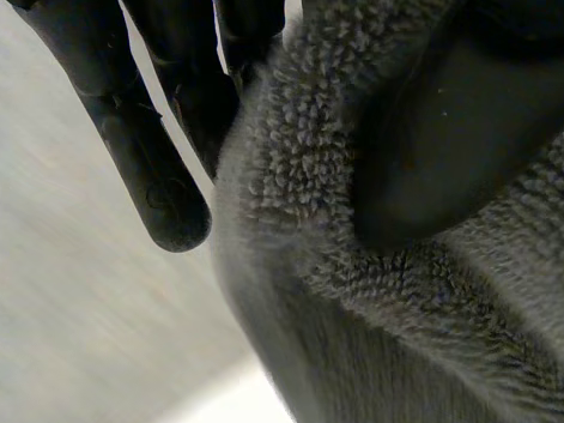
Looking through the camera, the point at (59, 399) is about 49.7 cm away.
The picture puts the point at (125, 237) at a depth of 52.8 cm.
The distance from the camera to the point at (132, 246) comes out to 53.0 cm.
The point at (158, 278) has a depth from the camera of 53.6 cm.
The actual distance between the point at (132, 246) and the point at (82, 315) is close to 9.0 cm.
